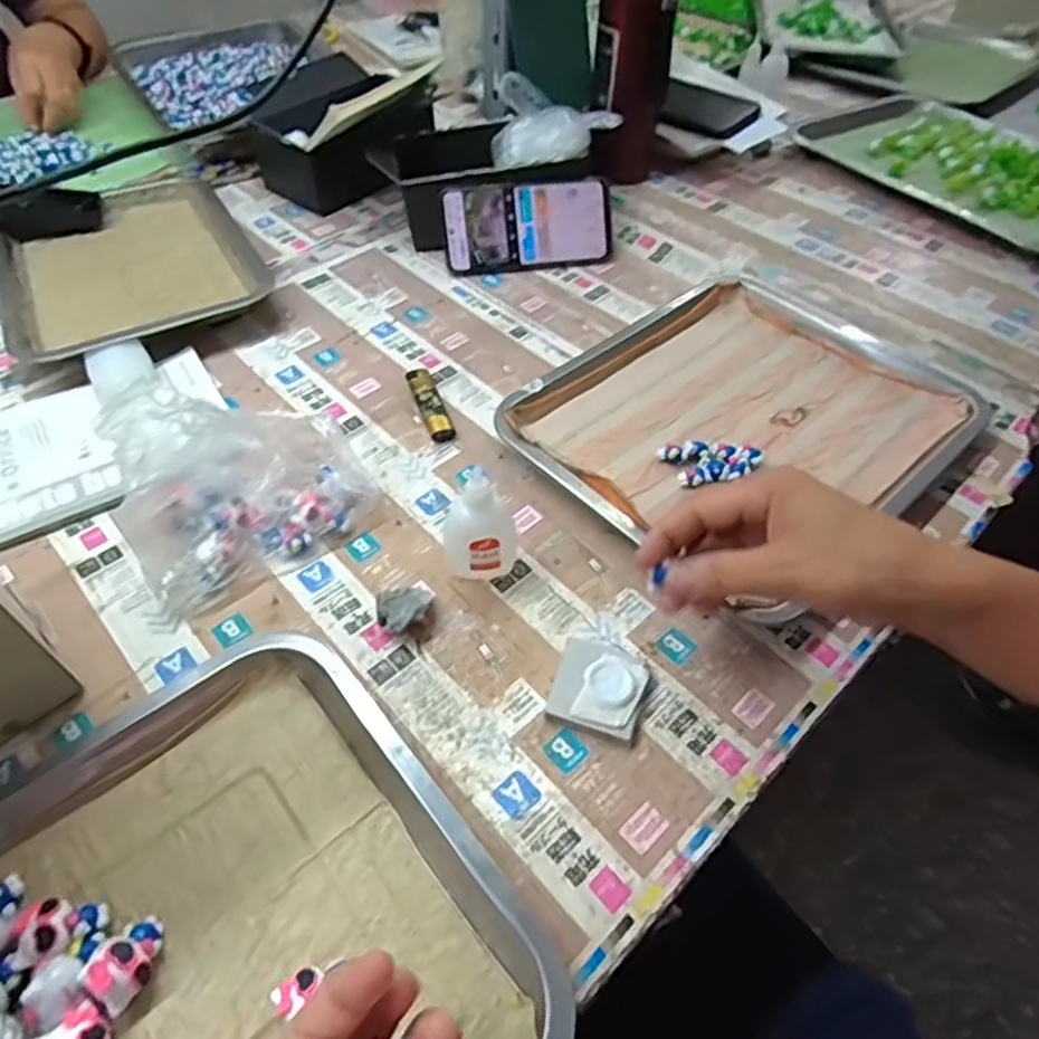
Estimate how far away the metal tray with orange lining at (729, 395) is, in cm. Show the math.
Edges: (496, 432), (968, 386)
Real size parallel to the image plane ~ 37.6 cm
Apparent size = sqrt((968 - 496)**2 + (432 - 386)**2) = 474 px
Focal length ~ 700 px
Depth = focal length * real size / apparent size = 700 * 37.6 / 474 = 55.5 cm
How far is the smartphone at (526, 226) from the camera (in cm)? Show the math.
Edges: (444, 232), (610, 219)
Real size parallel to the image plane ~ 16.3 cm
Apparent size = sqrt((610 - 444)**2 + (232 - 219)**2) = 167 px
Depth = focal length * real size / apparent size = 700 * 16.3 / 167 = 68.3 cm
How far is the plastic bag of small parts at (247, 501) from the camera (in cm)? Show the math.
Edges: (111, 344), (225, 602)
Real size parallel to the image plane ~ 17.5 cm
Apparent size = sqrt((225 - 111)**2 + (602 - 344)**2) = 282 px
Depth = focal length * real size / apparent size = 700 * 17.5 / 282 = 43.4 cm
